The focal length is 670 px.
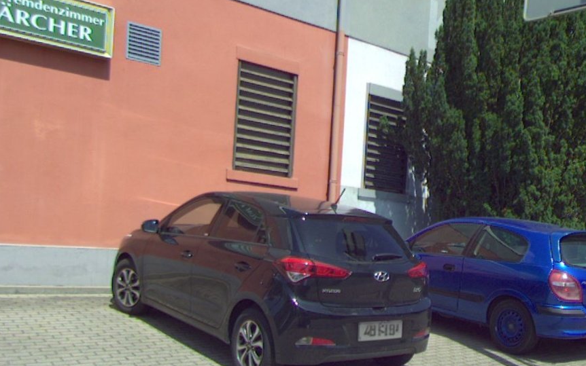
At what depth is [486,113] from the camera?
986 cm

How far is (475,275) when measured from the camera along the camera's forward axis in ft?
25.0

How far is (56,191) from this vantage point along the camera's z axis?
852 cm

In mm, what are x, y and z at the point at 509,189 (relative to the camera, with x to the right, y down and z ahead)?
(3220, 76, 9779)

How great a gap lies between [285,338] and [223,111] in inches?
207

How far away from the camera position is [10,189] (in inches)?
324

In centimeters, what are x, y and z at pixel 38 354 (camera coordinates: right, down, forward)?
(-207, 136, 568)

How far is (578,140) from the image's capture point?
9.92 meters

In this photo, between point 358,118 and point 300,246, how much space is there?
6.05 metres

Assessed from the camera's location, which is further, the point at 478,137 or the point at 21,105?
the point at 478,137

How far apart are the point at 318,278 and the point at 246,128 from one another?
5227 millimetres

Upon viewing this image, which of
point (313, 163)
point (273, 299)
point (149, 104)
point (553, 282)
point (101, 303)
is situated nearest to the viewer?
point (273, 299)

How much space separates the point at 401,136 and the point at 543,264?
4.55 m

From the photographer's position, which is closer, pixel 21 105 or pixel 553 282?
pixel 553 282

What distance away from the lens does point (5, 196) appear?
8.22 m

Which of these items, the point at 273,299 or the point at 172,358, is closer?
the point at 273,299

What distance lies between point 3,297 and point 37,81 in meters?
2.48

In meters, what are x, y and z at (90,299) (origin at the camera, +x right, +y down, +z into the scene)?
(-2.31, 1.31, 7.97)

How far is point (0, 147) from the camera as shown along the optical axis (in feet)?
26.9

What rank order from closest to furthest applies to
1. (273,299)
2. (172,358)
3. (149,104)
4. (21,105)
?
(273,299) < (172,358) < (21,105) < (149,104)

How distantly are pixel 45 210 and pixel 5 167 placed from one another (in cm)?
63

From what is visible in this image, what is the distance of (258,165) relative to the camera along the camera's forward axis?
1012cm

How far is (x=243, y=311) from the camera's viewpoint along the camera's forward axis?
18.7ft
